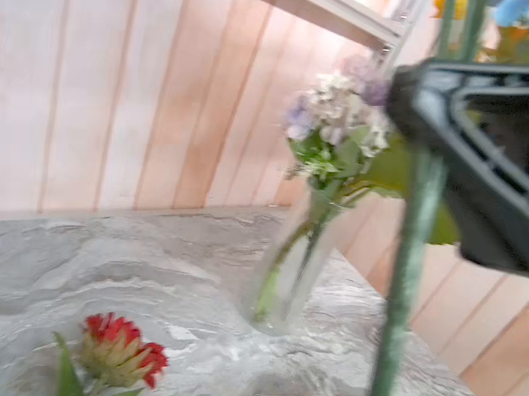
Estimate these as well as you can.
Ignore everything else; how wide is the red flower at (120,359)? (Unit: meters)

0.079m

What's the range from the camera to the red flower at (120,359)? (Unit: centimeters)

35.7cm

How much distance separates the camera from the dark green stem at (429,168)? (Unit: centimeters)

12.7cm

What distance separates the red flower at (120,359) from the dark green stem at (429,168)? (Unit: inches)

12.6in

